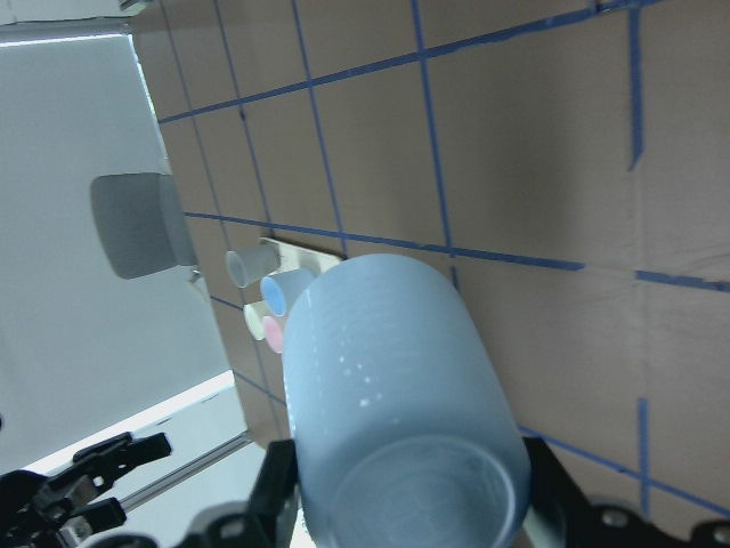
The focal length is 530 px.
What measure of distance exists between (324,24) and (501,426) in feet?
2.366

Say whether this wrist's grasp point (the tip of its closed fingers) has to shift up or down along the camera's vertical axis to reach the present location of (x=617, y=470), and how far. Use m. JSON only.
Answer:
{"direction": "down", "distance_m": 0.167}

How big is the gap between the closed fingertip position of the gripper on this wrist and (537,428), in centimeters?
57.6

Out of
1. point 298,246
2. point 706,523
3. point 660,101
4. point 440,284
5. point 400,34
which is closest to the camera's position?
point 706,523

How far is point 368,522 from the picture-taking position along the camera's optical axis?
12.0 centimetres

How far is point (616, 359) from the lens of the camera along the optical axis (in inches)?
21.89

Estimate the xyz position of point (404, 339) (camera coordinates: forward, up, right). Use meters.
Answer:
(0.138, -0.017, 0.010)

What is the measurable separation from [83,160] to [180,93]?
1409mm

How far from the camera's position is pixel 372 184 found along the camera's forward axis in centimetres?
76.9

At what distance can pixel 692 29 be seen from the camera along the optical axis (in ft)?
1.328

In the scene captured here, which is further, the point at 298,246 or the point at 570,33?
the point at 298,246

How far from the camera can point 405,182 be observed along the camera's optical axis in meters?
0.715

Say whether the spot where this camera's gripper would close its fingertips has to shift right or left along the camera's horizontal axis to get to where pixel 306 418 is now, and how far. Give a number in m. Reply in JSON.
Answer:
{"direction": "left", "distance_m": 0.027}

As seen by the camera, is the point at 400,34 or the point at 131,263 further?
the point at 131,263

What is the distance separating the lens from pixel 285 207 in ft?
3.249

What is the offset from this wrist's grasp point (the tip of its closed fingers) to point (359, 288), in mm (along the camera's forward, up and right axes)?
(1, 53, -14)

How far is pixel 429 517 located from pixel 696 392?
48.6cm

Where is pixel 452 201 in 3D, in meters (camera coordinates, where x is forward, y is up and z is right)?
(0.659, 0.090, 0.105)

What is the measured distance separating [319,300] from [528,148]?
0.449 m

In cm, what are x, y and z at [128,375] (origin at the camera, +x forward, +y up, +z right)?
(256.2, -48.7, -115.5)

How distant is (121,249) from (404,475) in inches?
88.51

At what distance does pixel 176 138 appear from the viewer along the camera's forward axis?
1.287m

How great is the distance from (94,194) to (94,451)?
5.860ft

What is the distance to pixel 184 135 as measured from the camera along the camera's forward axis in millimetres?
1242

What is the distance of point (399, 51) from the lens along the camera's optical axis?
642 mm

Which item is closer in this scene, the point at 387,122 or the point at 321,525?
the point at 321,525

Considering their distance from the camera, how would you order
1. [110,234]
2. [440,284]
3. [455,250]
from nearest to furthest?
[440,284] → [455,250] → [110,234]
